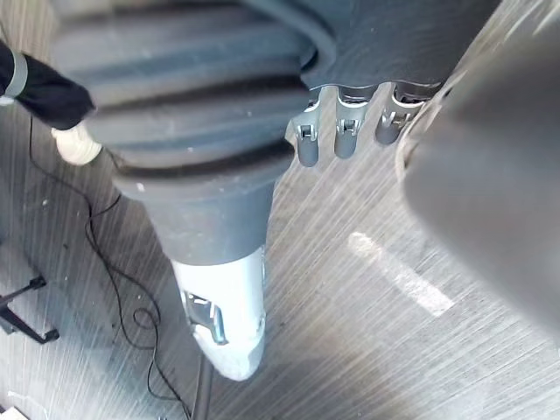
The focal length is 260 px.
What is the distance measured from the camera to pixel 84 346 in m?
1.247

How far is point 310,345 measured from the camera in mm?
749

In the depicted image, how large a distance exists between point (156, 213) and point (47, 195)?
1.215 m

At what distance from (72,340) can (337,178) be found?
4.859ft

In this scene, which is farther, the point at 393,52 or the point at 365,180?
the point at 365,180

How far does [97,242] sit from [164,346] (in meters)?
0.458

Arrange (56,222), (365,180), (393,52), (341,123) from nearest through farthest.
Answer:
(393,52)
(341,123)
(365,180)
(56,222)

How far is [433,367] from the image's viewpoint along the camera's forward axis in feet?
2.160

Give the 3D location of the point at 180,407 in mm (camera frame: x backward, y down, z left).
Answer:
(-1116, 791, 389)

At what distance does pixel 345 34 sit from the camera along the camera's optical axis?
67 mm

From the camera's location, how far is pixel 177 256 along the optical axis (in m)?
0.070

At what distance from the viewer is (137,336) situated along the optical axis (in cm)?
105.8

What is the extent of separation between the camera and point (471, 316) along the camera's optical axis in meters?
0.586

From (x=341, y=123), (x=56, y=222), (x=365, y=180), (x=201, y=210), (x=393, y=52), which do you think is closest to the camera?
(x=201, y=210)

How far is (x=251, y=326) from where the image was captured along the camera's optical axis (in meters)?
0.087

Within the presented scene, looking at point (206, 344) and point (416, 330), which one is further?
point (416, 330)

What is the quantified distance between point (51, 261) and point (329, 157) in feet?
4.033

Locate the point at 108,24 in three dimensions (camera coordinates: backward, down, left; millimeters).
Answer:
(-37, -27, 23)

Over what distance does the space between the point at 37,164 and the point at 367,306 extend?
117.7 cm

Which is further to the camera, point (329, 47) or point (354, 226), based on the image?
point (354, 226)

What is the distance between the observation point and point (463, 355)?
2.055 ft

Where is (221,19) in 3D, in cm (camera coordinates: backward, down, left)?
(-4.3, -3.2, 0.8)

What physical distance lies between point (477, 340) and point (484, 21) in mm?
738
